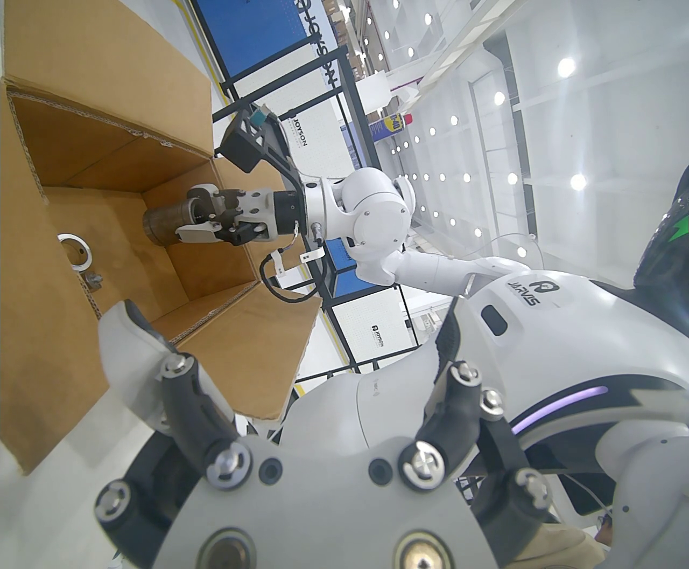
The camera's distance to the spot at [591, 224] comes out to 3658 mm.
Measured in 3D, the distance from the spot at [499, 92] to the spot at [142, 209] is 5769 mm.
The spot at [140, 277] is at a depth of 405 mm.
